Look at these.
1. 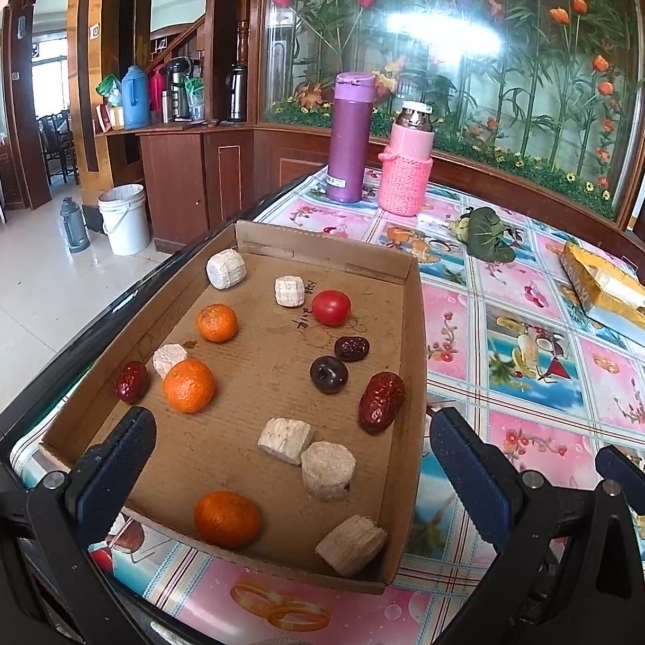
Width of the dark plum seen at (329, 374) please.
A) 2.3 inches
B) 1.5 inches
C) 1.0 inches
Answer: C
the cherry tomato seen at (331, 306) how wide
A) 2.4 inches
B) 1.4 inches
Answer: B
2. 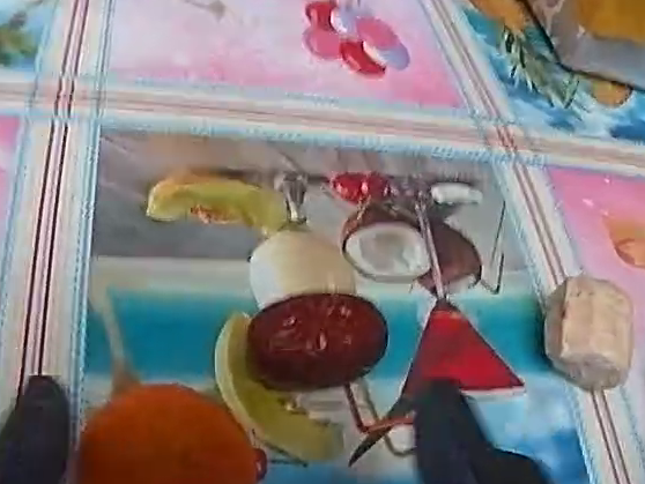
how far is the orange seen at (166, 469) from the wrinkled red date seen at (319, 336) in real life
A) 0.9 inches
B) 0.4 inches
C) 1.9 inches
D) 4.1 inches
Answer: C
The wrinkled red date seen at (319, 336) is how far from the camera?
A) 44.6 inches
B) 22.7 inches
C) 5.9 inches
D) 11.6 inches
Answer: C
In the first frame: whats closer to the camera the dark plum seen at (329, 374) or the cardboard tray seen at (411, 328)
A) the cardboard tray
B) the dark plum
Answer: B
